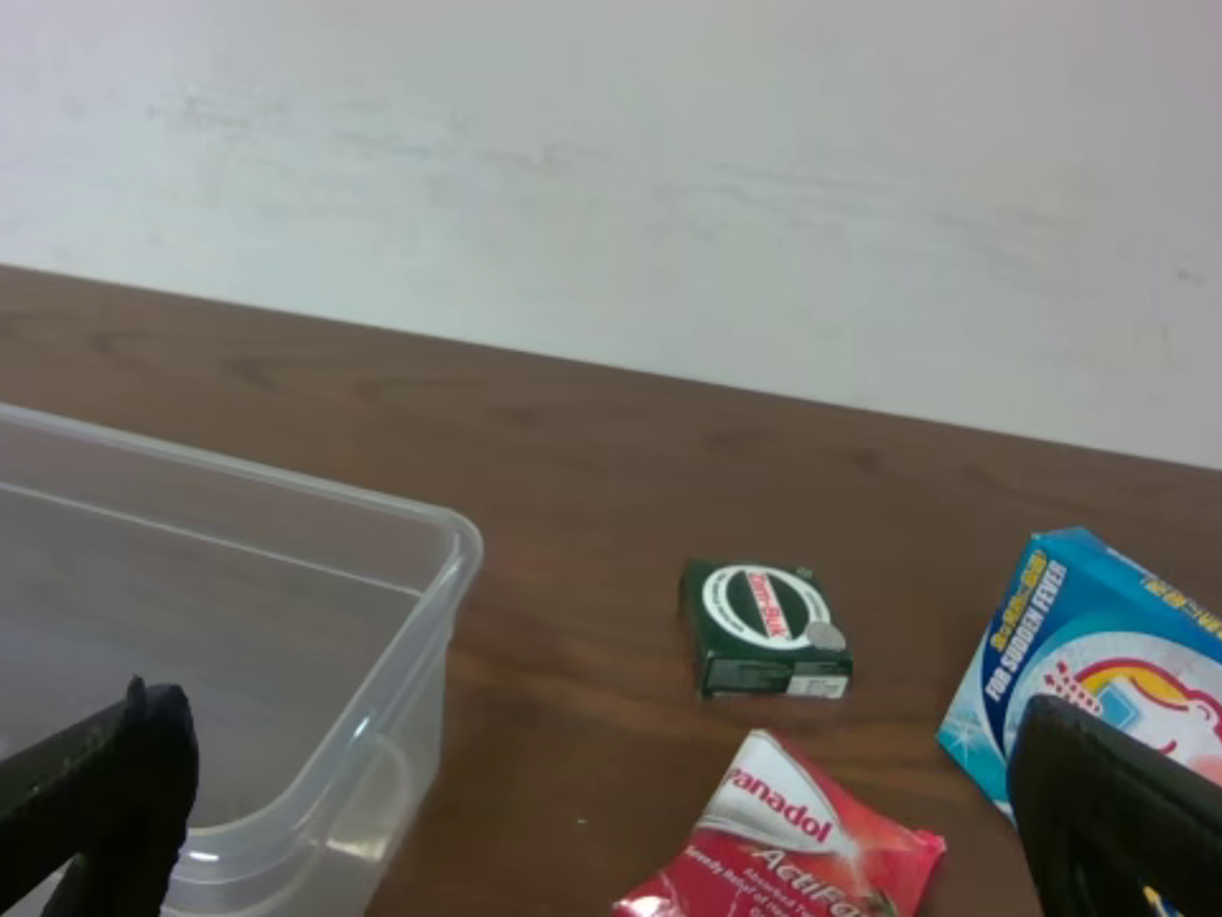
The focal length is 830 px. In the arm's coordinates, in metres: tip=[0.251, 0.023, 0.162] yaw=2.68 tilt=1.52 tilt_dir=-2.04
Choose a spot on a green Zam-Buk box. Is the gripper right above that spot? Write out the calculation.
Green Zam-Buk box: at (770, 645)
Where the gripper would land: below the image
Offset right in the image: about 0.077 m
Offset up in the image: about 0.196 m
Image right, in the arm's axes = (cos(yaw), sin(yaw)) = (cos(2.68), sin(2.68)) = (-0.895, 0.445)
Image up, in the arm's axes = (-sin(yaw), cos(yaw)) = (-0.445, -0.895)
Move = offset right * image right + offset up * image up = 0.077 * (-0.895, 0.445) + 0.196 * (-0.445, -0.895) = (-0.156, -0.141) m
Target = tip + move = (0.251, 0.023) + (-0.156, -0.141) = (0.095, -0.118) m
Distance to move = sqrt((-0.156)^2 + (-0.141)^2) = 0.210 m
Lined up (within 0.02 m)? 0.210 >= 0.02, so no
